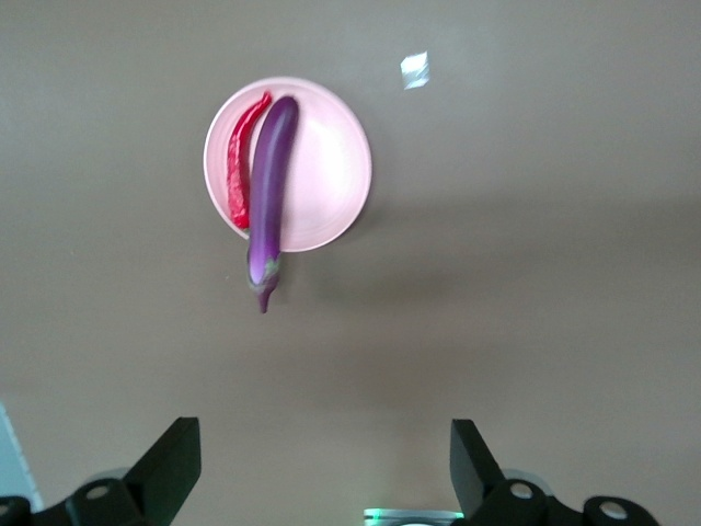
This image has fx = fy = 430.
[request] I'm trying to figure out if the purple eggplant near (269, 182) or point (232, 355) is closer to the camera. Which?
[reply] Going with the purple eggplant near (269, 182).
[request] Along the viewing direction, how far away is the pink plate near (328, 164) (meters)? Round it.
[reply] The camera is 0.51m from the pink plate near (328, 164).
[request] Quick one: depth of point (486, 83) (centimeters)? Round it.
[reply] 47cm or so.
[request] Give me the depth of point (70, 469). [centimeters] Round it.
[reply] Its depth is about 71cm.
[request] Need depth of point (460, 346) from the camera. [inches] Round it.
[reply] Maybe 22in.
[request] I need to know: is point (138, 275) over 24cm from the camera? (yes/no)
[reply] yes
